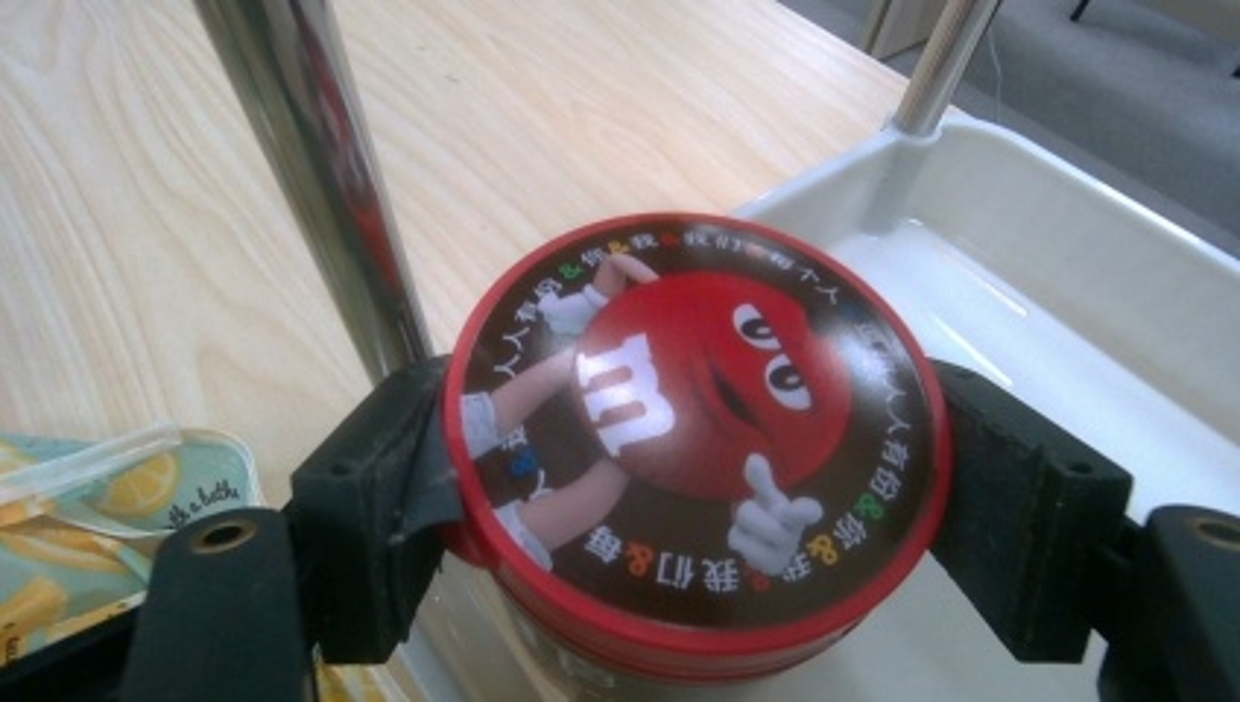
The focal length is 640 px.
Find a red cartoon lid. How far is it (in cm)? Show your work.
Position in the image: (694, 413)
Edges: (516, 267), (861, 613)
Size in the image = √((861 - 516)² + (613 - 267)²) = 489 px
True size ≈ 6.0 cm
Depth = focal length · true size / size in the image = 640 · 6.0 / 489 = 7.9 cm
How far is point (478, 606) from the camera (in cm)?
16.9
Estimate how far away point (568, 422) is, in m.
0.075
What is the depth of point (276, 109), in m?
0.065
